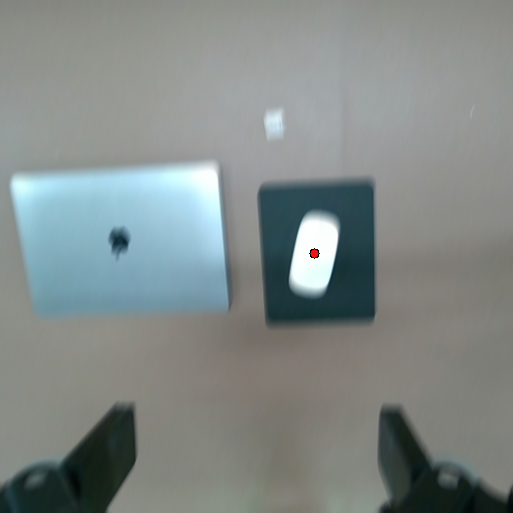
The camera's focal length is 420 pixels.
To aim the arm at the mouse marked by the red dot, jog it 5.3 cm to the right and 3.4 cm up.
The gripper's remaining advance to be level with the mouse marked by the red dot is 44.0 cm.
